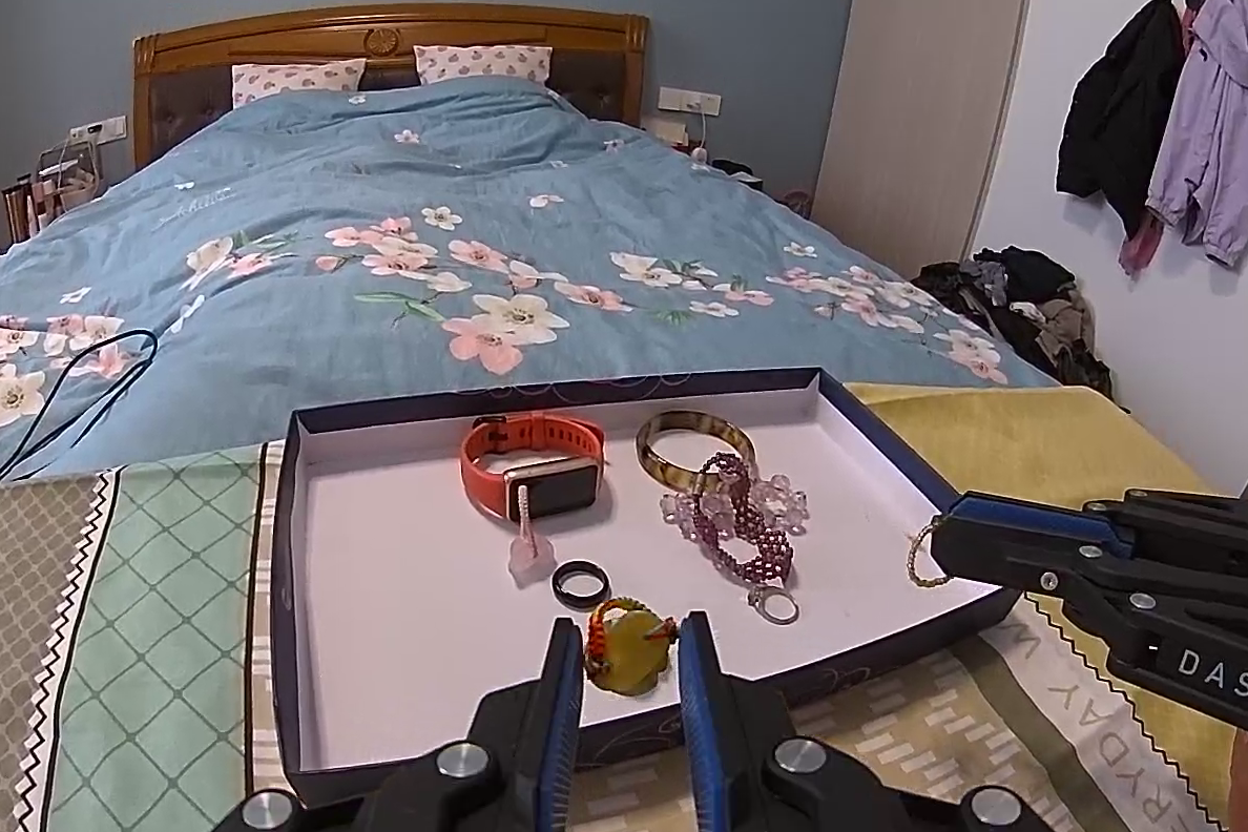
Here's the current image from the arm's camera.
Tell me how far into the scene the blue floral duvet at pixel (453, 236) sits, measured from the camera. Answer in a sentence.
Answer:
The blue floral duvet at pixel (453, 236) is at a depth of 31.4in.
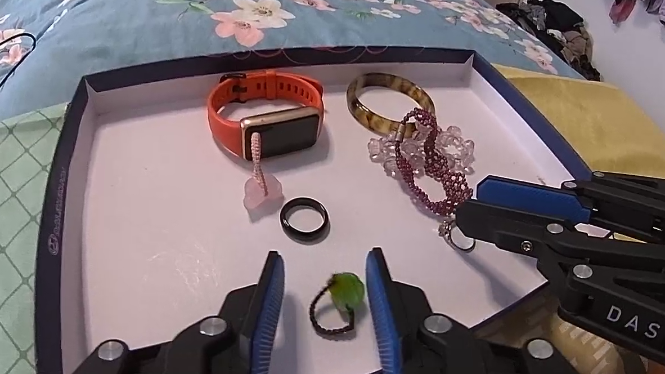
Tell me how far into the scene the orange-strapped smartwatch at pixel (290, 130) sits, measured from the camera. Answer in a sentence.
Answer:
The orange-strapped smartwatch at pixel (290, 130) is at a depth of 7.0in.
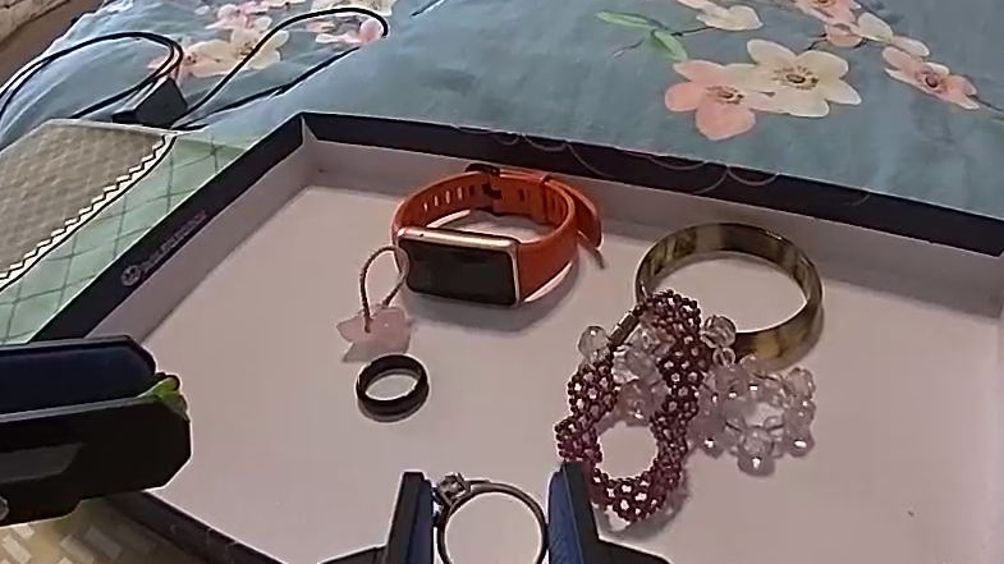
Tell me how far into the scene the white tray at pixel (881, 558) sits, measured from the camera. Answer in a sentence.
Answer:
The white tray at pixel (881, 558) is at a depth of 6.8in.
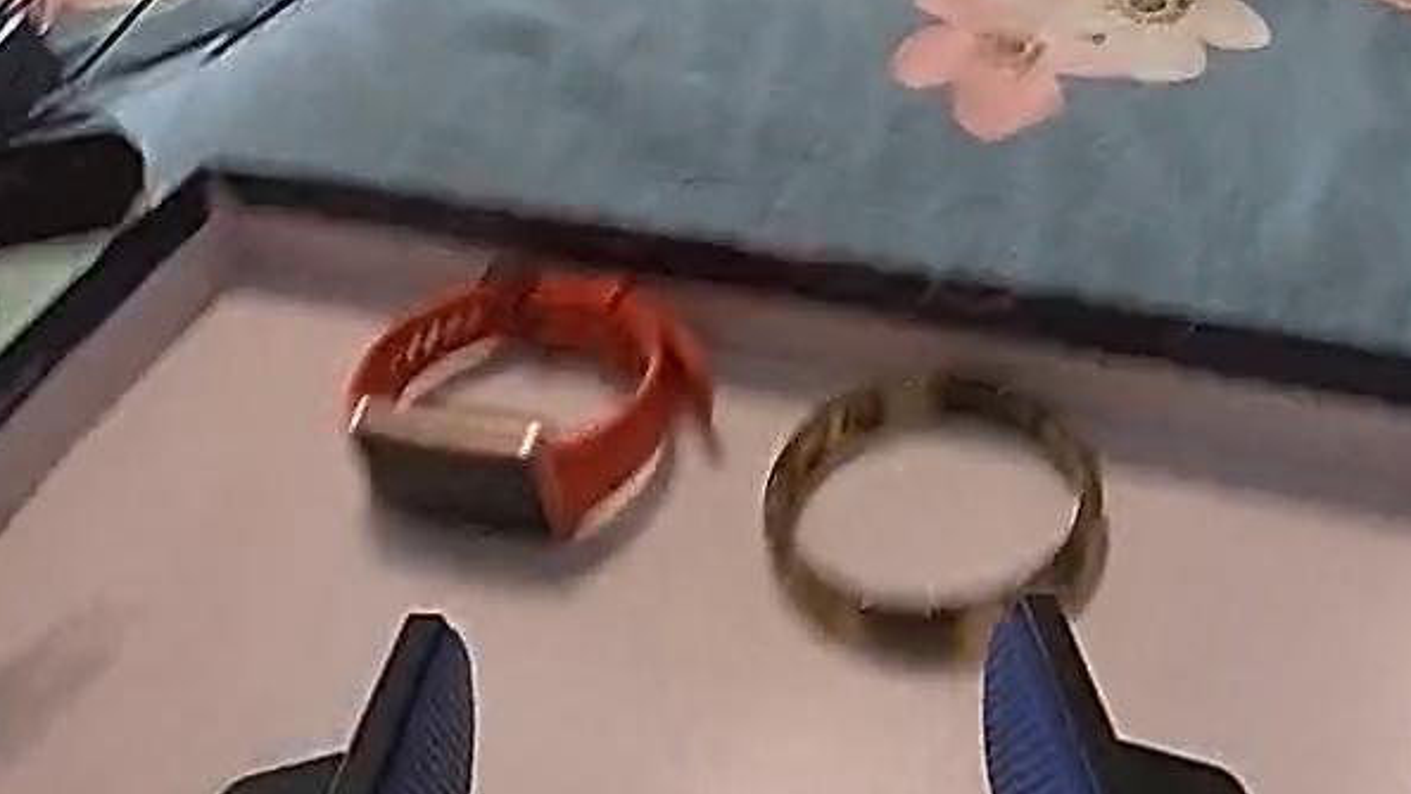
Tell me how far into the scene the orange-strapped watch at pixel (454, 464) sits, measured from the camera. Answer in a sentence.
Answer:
The orange-strapped watch at pixel (454, 464) is at a depth of 10.6in.
